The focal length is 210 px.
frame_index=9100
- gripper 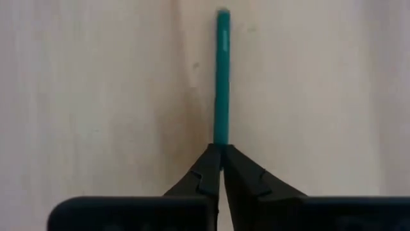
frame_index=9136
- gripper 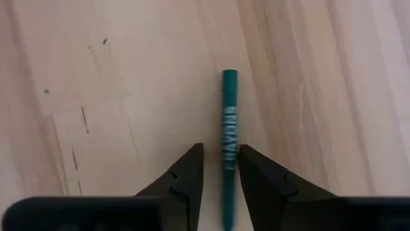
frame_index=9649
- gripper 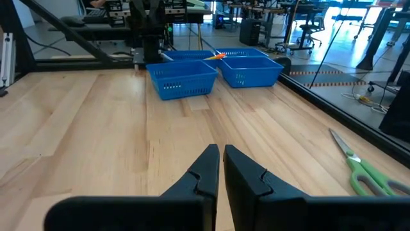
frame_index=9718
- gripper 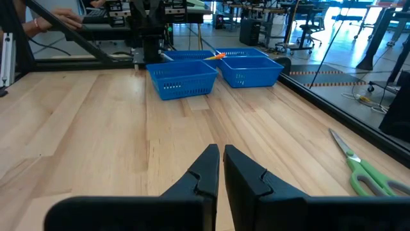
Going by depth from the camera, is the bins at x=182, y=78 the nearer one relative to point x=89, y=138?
No.
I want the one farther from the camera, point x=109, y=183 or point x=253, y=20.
Point x=253, y=20 is further.
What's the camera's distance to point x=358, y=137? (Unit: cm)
38.3 cm or so.
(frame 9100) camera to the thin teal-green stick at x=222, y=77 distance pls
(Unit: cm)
Roughly 11.4 cm from the viewpoint.
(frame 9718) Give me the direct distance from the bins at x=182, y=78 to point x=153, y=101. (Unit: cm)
That's roughly 8.4 cm.
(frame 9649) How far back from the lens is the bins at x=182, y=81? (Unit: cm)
46.7 cm or so.
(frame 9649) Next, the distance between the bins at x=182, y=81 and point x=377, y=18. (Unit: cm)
Estimated: 434.9 cm.
